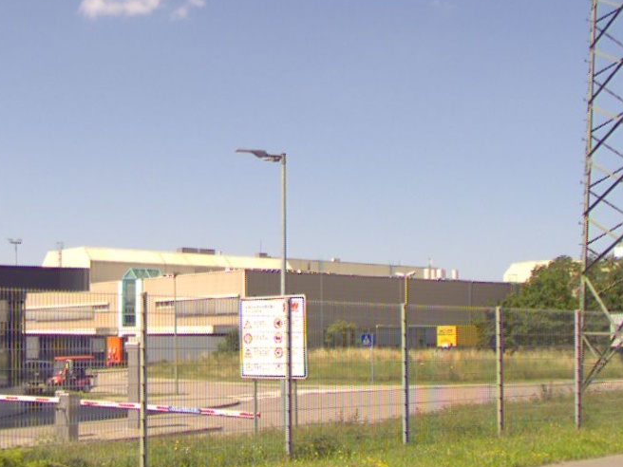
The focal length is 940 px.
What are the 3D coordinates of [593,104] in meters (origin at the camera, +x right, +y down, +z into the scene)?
(8.96, -3.97, 34.56)

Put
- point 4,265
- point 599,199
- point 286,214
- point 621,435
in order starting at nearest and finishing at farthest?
point 621,435, point 286,214, point 4,265, point 599,199

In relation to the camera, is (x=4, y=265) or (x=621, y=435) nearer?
(x=621, y=435)

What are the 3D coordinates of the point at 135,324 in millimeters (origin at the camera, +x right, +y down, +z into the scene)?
(-1995, 983, 10575)

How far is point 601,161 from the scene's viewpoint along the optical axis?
34.1m

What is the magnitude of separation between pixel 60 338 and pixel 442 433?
732 centimetres

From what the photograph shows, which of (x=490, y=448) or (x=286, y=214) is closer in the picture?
(x=490, y=448)

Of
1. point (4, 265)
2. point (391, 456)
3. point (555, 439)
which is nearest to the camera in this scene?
point (391, 456)

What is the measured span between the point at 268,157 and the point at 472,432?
25.9 ft

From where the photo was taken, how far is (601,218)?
3392cm

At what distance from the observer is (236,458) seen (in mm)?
11674

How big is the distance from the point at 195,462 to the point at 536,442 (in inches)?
197

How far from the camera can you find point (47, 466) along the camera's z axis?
31.4ft

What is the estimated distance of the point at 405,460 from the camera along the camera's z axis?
12048 mm

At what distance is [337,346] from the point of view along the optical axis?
13.2 metres

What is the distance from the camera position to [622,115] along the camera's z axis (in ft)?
109

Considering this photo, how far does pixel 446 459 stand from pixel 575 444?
2.49 m

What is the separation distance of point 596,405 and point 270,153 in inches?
352

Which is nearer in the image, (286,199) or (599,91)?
(286,199)

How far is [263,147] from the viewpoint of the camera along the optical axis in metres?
19.5

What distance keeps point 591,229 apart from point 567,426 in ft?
60.4

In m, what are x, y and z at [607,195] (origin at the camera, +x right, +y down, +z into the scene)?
(9.37, -1.12, 34.11)

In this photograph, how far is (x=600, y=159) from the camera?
34.2 metres
